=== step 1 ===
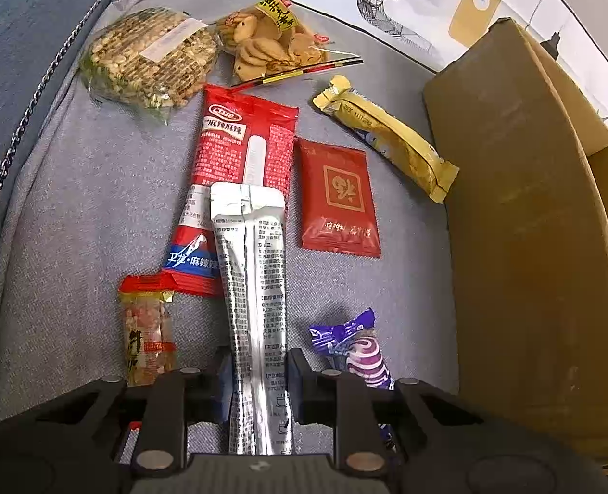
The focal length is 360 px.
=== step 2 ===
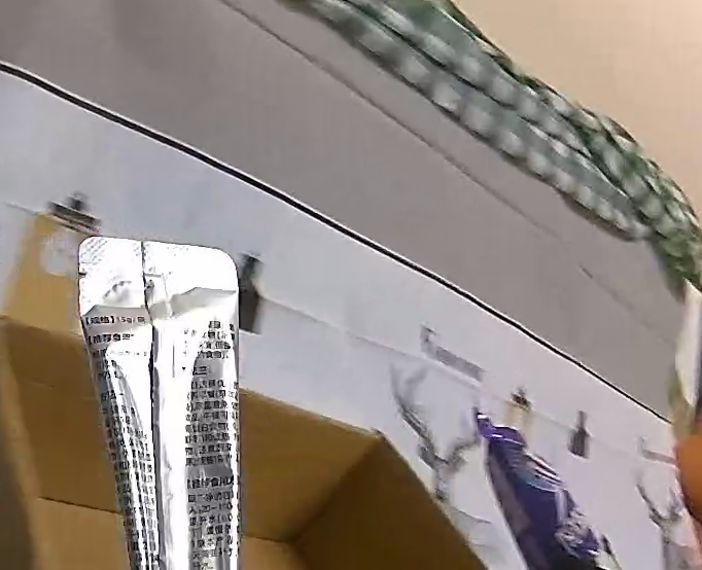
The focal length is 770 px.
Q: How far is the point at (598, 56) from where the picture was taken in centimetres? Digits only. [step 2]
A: 110.5
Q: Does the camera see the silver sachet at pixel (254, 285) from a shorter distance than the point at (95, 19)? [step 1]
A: Yep.
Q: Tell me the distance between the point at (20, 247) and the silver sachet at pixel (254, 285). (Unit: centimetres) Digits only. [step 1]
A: 11.2
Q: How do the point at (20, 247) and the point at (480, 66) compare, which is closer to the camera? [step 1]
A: point at (20, 247)
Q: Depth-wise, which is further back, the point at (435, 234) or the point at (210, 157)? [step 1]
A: point at (435, 234)
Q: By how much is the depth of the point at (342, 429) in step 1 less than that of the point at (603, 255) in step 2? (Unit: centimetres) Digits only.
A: 100.7
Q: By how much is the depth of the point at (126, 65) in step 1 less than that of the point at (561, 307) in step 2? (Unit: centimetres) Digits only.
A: 83.9
